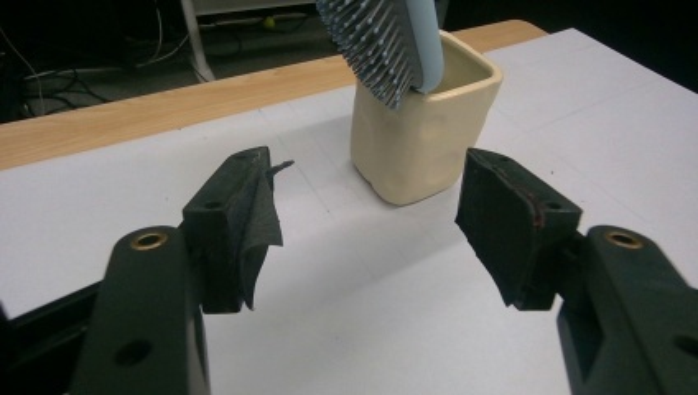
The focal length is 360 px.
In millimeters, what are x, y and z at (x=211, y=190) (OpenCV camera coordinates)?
(-33, -2, 86)

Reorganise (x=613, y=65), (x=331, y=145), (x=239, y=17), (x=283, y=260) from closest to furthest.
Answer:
1. (x=283, y=260)
2. (x=331, y=145)
3. (x=613, y=65)
4. (x=239, y=17)

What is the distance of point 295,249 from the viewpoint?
0.873 ft

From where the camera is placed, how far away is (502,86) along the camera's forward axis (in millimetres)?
445

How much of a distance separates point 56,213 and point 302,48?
1787mm

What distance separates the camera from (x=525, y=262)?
0.271 ft

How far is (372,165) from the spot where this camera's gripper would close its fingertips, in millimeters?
179

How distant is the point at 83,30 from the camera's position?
1354 mm

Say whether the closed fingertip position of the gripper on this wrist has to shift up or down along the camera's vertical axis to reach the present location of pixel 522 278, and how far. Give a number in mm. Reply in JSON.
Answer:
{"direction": "down", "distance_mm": 24}

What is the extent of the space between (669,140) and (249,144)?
45.9 cm

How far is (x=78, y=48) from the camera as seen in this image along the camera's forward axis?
1424 mm

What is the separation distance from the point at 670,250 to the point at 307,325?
304mm

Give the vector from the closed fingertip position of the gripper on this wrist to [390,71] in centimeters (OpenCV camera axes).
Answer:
(1.5, -5.6, 6.5)

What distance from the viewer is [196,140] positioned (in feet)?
1.091

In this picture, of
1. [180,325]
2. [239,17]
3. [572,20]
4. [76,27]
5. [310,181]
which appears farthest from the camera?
[239,17]

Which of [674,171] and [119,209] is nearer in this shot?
[119,209]

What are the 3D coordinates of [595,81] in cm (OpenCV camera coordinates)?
(32.3, -15.3, 46.6)

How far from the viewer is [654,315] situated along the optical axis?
56 mm

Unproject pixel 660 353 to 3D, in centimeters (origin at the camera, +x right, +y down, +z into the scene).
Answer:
(4.4, 2.2, 5.0)

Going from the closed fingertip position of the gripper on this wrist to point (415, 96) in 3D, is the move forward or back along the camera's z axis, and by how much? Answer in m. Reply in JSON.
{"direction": "forward", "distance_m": 0.107}

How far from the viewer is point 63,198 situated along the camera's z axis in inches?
10.93

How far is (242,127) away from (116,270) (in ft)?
0.998

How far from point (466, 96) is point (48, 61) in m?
1.942

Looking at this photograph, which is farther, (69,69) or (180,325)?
(69,69)

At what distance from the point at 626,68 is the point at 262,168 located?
1.941 feet

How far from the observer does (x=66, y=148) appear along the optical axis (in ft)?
1.109

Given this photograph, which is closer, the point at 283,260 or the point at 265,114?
the point at 283,260
